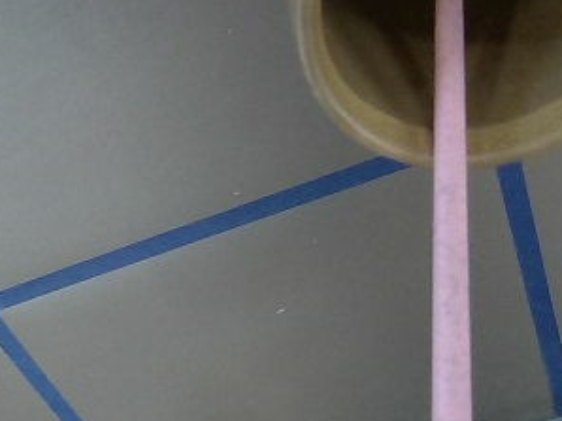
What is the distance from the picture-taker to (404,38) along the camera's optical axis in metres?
0.251

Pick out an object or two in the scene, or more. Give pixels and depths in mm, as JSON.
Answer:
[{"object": "chopstick", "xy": [451, 244], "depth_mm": 182}]

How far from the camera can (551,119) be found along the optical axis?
0.209 meters

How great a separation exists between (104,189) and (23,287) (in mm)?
68

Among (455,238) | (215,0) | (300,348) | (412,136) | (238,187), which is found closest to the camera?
(455,238)

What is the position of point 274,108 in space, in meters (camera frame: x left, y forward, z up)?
(0.003, 0.344, 0.039)

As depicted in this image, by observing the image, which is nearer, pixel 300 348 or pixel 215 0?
pixel 215 0

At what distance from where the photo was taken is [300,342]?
0.422 meters

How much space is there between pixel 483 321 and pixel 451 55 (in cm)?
23.4

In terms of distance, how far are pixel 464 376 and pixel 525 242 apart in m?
0.248

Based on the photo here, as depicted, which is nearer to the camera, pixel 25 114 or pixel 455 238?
pixel 455 238

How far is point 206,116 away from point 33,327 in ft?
0.459

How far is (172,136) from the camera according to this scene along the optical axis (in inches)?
13.69

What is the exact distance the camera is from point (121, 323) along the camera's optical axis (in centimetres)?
40.6

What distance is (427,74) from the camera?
0.771ft

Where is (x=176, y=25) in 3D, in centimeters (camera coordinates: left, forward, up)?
(3.8, 32.1, 6.6)

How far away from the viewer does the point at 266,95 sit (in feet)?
1.118

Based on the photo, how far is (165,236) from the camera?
14.85 inches
